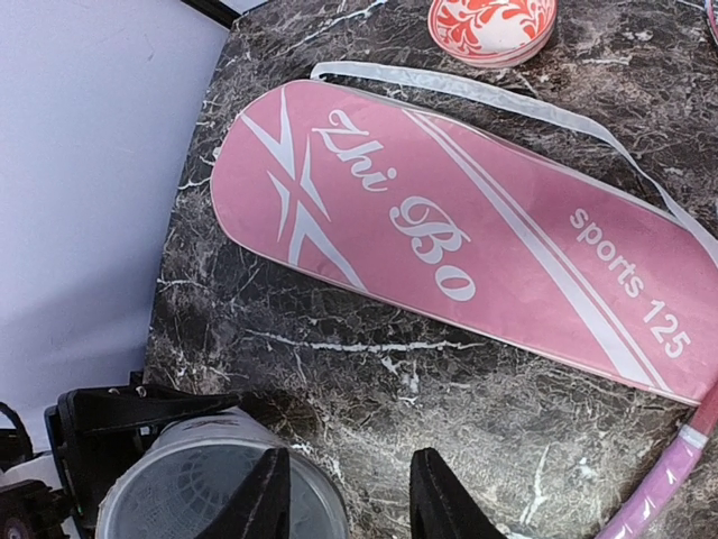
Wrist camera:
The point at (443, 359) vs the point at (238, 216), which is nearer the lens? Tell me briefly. The point at (443, 359), it seems.
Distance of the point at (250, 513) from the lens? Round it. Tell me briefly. About 6 cm.
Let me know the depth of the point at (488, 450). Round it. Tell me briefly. Looks like 27 cm.
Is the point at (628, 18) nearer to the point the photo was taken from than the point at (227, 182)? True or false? true
